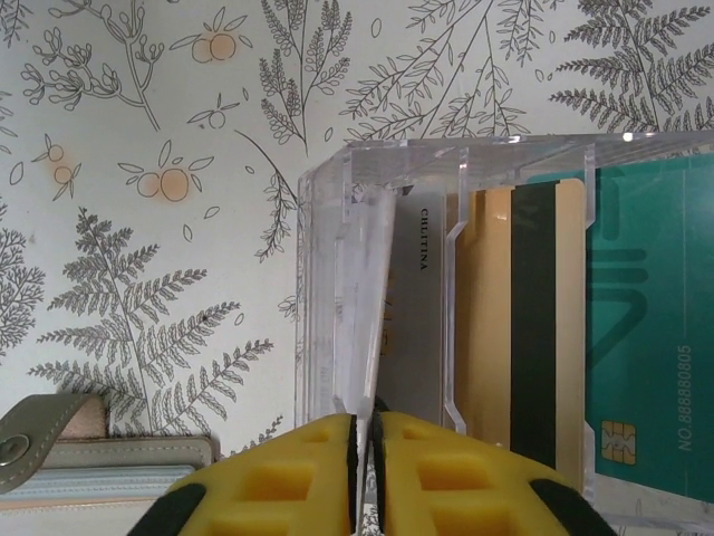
how far is the hand from the card holder at <73, 480> at the finger tips
A) 13.0 centimetres
B) 6.5 centimetres
-> A
Along the approach vector, what's the offset from the TCP to the teal credit card at <650, 237>?
A) 1.0 centimetres
B) 0.5 centimetres
C) 4.0 centimetres
D) 2.0 centimetres
-> C
Does reaching the teal credit card at <650, 237> mean moving the hand left or right?
A) left
B) right
-> B
